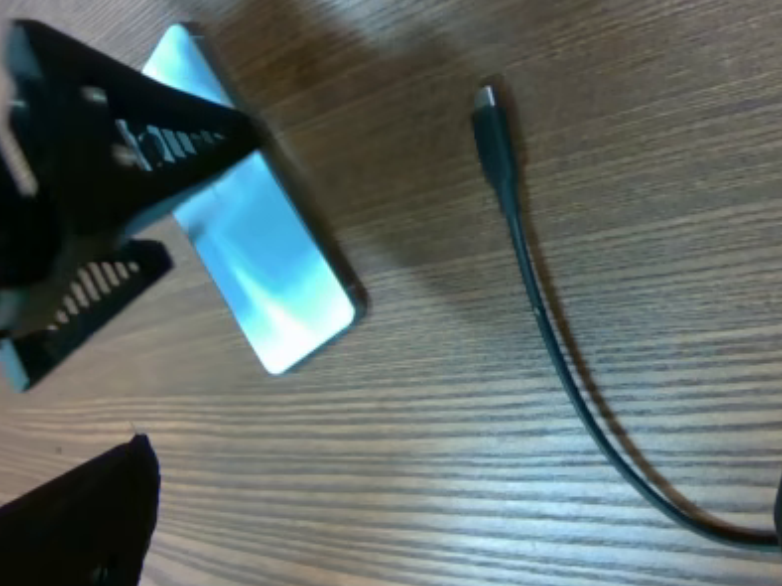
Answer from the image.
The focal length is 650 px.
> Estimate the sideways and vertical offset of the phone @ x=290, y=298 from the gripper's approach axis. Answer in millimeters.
You'd move 76mm to the left and 65mm down.
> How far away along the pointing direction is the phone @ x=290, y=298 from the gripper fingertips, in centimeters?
Roughly 16.7cm.
